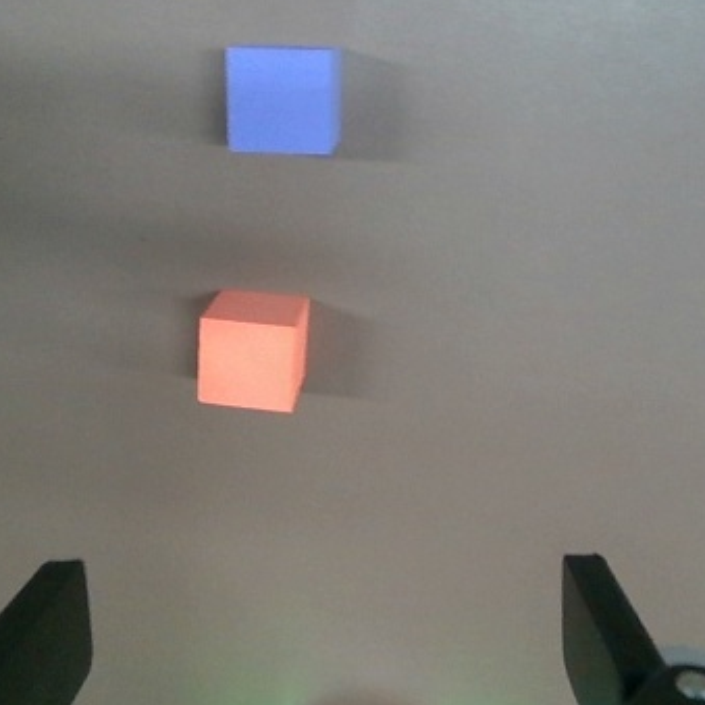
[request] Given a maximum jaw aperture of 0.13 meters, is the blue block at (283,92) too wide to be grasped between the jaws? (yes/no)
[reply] no
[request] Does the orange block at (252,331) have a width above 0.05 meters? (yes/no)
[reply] yes
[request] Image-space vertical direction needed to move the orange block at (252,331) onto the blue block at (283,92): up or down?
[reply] up
